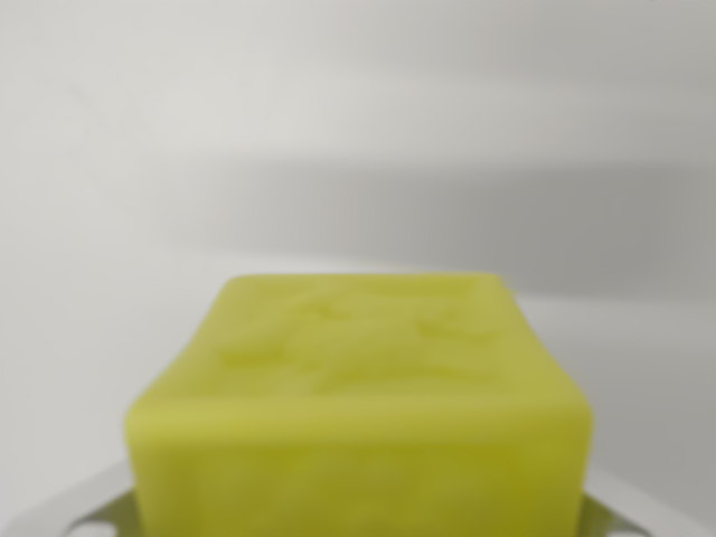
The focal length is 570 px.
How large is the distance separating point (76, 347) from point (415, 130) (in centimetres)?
18.1

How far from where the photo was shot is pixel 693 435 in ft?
0.875

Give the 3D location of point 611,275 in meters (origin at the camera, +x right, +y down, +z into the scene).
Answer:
(0.107, 0.002, 0.249)

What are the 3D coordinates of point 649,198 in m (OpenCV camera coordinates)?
(0.119, -0.030, 0.240)

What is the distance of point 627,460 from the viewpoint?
0.270 metres

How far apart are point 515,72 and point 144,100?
0.151 meters

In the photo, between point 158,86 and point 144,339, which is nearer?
point 158,86

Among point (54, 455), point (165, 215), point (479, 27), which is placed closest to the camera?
point (479, 27)

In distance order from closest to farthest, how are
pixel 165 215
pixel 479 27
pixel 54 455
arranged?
pixel 479 27 < pixel 165 215 < pixel 54 455

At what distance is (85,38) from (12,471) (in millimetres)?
207

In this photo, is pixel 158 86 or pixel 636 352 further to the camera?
pixel 636 352

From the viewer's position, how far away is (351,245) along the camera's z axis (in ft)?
0.813

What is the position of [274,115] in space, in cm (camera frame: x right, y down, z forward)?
(-3.8, -6.4, 23.5)

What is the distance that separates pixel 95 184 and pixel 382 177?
12.2 centimetres

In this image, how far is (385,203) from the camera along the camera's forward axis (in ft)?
0.797

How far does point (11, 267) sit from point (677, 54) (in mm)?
295

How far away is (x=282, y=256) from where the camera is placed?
250mm

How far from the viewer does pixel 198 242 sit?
24.8 cm

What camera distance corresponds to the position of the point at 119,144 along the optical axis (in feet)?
0.784

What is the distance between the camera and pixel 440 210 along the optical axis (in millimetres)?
243

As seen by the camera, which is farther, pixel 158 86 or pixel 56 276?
pixel 56 276

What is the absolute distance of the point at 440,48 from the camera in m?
0.227
